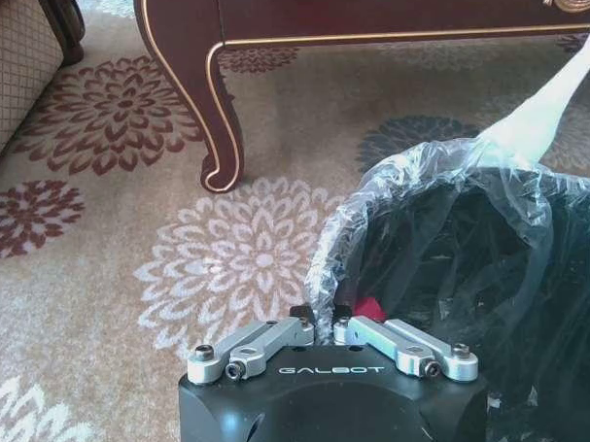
Operator: how far between pixel (540, 51) and pixel (152, 99)
(in cm)
Robot: 127.4
Operator: Which one's nearer, pixel (540, 51) or pixel (78, 205)?
Robot: pixel (78, 205)
Operator: need distance pixel (78, 205) to pixel (154, 357)
(in cm)
Robot: 41.0
